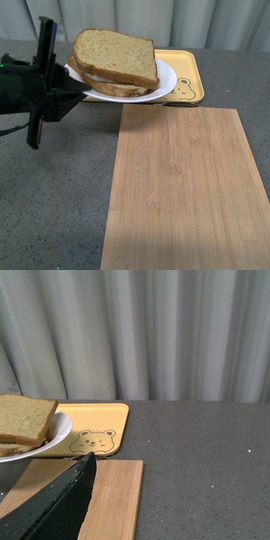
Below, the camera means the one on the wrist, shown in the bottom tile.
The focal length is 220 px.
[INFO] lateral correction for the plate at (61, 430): Left
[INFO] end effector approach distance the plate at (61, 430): 28.3 cm
